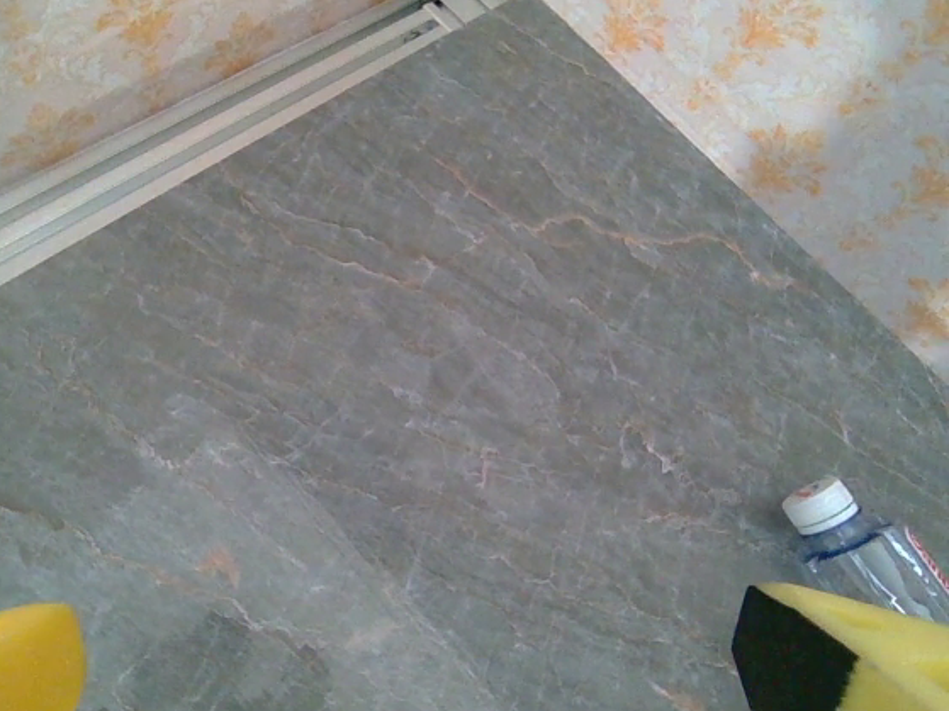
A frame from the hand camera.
The breadth of the white cap is about 0.031 m.
The white cap is at a depth of 0.344 m.
